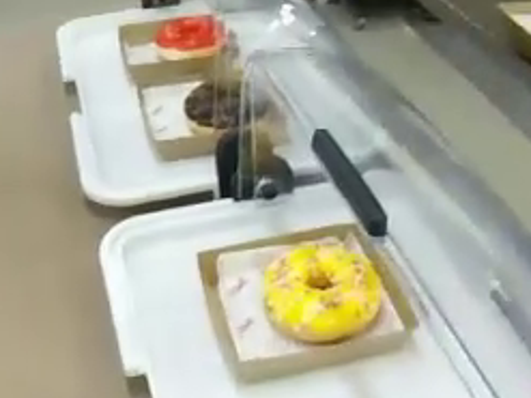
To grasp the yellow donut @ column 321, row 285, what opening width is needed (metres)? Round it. 0.09m
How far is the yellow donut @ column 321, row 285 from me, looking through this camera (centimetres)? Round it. 62cm
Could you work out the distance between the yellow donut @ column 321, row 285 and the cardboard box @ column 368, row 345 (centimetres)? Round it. 7cm
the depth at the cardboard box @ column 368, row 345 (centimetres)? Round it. 57cm
